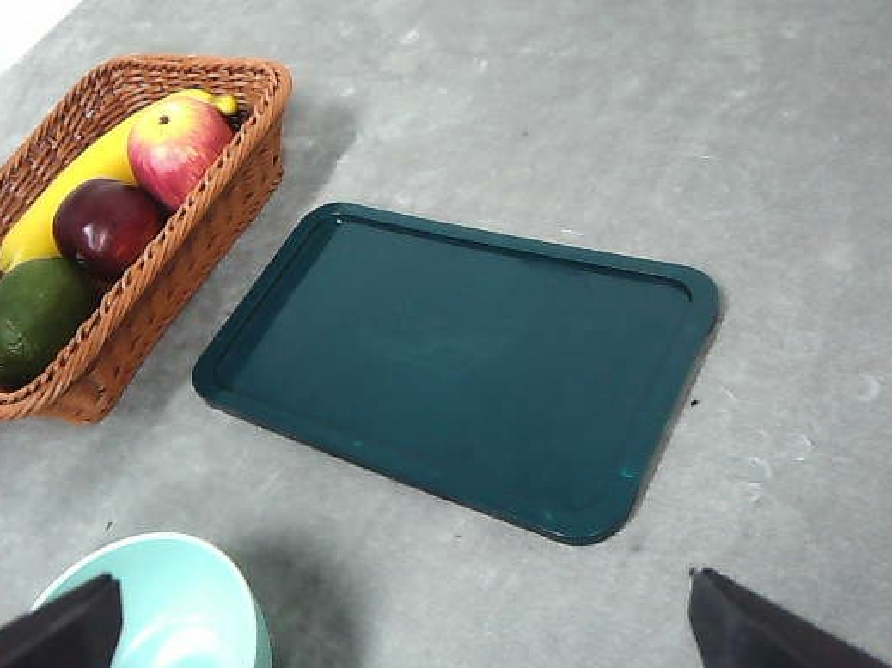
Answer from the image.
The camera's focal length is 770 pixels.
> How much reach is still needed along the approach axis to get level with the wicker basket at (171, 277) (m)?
0.351 m
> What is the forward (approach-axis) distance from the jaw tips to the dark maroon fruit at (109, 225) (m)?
0.375 m
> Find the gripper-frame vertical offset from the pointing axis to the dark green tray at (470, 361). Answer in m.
0.053 m down
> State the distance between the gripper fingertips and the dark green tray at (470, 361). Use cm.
29.6 cm
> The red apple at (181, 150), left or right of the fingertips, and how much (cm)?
13.8 cm left
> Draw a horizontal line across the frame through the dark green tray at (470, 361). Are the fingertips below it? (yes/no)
Yes
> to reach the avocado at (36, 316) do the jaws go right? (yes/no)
No
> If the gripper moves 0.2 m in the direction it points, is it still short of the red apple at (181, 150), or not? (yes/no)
Yes
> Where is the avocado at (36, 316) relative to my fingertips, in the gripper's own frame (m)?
0.213 m left, 0.040 m down, 0.334 m forward
